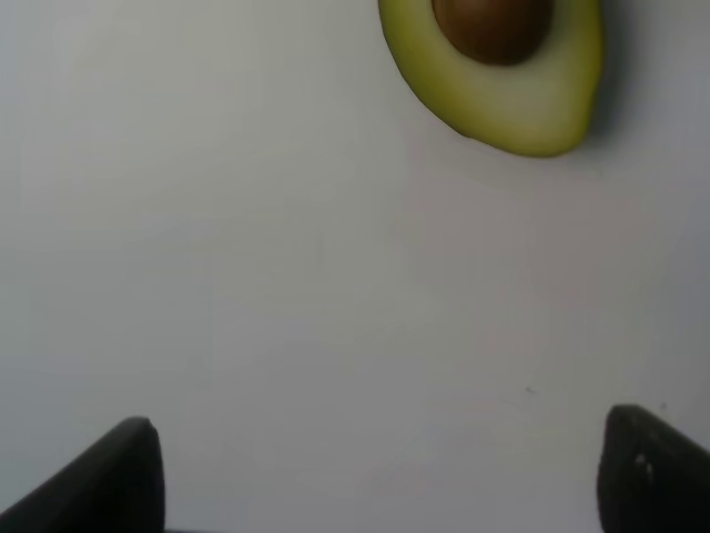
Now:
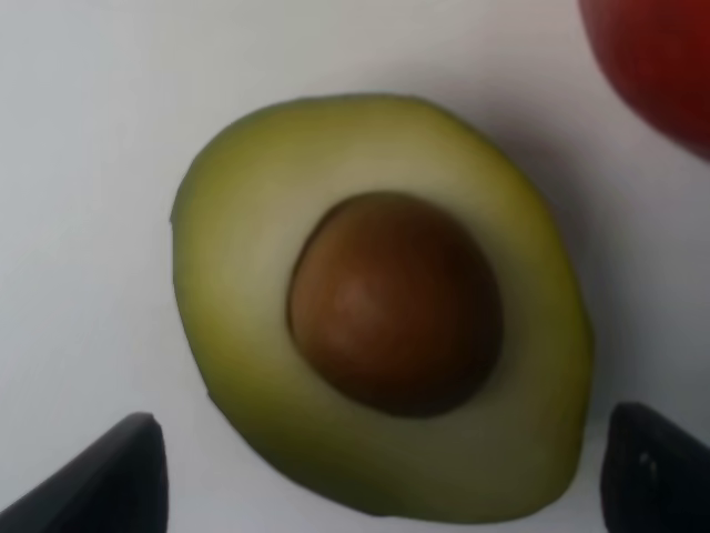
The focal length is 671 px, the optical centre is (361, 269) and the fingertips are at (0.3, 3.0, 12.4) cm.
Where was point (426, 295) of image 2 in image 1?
out of view
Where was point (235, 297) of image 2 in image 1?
out of view
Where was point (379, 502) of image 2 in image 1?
[467, 127]
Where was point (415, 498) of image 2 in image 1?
[488, 128]
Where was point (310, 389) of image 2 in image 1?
[435, 41]
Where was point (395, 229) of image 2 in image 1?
out of view
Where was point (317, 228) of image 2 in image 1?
out of view
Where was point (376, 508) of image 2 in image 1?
[465, 131]
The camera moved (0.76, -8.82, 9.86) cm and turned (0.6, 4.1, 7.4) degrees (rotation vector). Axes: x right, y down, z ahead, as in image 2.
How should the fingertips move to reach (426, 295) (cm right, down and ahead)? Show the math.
Same point in image 1: out of view, so can't triangulate
Depth by eye ~ 10.7 cm
Right of the camera = (x - centre x) * depth / focal length = (426 - 361) * 10.7 / 671 = 1.0 cm
Down from the camera = (y - centre y) * depth / focal length = (295 - 269) * 10.7 / 671 = 0.4 cm
Offset = (right, down, depth) - fingertips = (1.0, 0.4, 10.7) - (0.3, 3.0, 12.4) = (0.7, -2.6, -1.7) cm
Is that point where the fingertips would close? no
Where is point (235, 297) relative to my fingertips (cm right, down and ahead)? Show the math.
Same point in image 1: out of view, so can't triangulate
Depth by eye ~ 11.3 cm
Right of the camera = (x - centre x) * depth / focal length = (235 - 361) * 11.3 / 671 = -2.1 cm
Down from the camera = (y - centre y) * depth / focal length = (297 - 269) * 11.3 / 671 = 0.5 cm
Offset = (right, down, depth) - fingertips = (-2.1, 0.5, 11.3) - (0.3, 3.0, 12.4) = (-2.4, -2.5, -1.1) cm
Is that point where the fingertips would close? no
